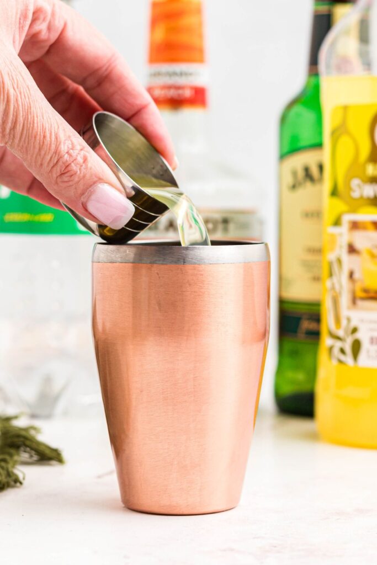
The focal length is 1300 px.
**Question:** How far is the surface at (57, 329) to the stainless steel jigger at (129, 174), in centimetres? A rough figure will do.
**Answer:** 27 centimetres

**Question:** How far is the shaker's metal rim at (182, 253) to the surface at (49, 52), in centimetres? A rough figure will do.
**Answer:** 17 centimetres

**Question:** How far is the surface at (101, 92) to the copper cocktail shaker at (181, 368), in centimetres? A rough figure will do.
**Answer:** 19 centimetres

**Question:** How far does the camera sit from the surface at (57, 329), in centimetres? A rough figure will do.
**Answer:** 85 centimetres

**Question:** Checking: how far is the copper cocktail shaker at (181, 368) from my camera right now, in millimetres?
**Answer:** 543 millimetres

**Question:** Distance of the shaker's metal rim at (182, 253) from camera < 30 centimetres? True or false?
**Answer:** False

